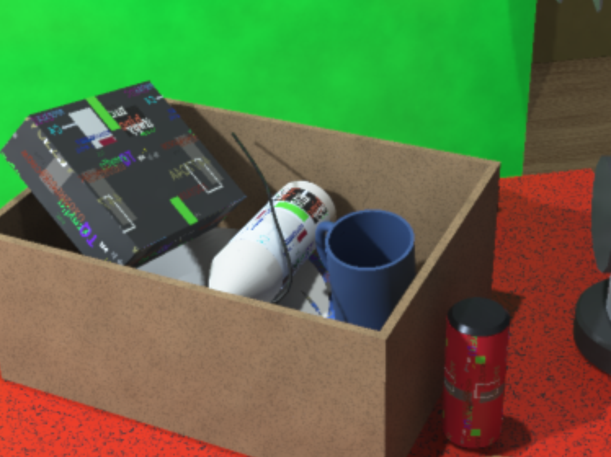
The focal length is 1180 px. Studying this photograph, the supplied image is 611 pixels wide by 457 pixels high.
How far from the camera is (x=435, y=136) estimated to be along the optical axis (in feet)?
5.604

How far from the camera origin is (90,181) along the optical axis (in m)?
1.051

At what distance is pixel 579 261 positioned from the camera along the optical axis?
4.221ft

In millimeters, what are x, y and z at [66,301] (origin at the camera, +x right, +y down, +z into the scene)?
(-213, 65, 1047)

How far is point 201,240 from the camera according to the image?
4.036 ft

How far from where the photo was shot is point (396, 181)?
3.901ft

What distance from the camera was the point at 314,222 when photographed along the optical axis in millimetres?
1170

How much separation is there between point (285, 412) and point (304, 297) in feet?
0.652

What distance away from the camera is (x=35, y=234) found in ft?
3.718

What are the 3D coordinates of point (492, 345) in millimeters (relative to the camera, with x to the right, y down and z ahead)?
(156, 97, 979)

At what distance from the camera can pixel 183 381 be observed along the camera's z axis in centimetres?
103.3
